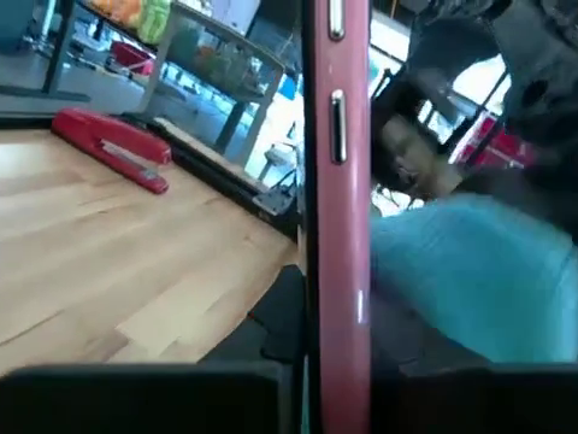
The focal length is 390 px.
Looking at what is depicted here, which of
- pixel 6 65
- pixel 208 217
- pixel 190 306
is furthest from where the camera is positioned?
pixel 6 65

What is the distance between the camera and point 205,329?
1.217 feet

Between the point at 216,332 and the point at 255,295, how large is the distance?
0.310ft

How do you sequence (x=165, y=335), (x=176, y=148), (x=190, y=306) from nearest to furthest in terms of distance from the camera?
(x=165, y=335), (x=190, y=306), (x=176, y=148)

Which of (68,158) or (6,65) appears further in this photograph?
(6,65)

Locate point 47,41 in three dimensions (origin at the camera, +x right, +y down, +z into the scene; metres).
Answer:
(-2.219, -1.609, 3.547)

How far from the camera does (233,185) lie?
69.6 cm

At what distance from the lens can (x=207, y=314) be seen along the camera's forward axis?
392 mm

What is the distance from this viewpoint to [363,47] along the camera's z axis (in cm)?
6.3

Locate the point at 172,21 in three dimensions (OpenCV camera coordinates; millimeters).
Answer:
(-414, -697, 1384)

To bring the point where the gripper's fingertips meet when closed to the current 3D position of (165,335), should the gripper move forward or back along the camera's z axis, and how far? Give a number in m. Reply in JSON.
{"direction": "forward", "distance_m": 0.230}

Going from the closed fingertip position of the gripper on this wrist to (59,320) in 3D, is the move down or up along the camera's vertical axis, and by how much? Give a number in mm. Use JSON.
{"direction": "down", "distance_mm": 59}

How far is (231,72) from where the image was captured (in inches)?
58.04

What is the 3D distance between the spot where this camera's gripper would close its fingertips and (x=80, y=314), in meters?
0.28

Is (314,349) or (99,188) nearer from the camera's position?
(314,349)

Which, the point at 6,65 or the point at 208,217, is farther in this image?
the point at 6,65

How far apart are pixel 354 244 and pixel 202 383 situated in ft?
0.12

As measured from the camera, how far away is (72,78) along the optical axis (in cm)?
336.0

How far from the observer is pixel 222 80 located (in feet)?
4.89

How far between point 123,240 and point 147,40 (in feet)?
7.37

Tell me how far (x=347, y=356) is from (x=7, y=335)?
0.29 m

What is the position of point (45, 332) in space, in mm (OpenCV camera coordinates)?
(-179, 85, 282)

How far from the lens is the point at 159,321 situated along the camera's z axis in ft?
1.15

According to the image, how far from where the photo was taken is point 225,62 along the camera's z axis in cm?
145.8

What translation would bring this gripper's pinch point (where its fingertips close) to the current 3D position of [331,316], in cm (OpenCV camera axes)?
(-0.3, -0.4, -4.7)

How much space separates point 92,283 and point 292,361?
1.111 ft
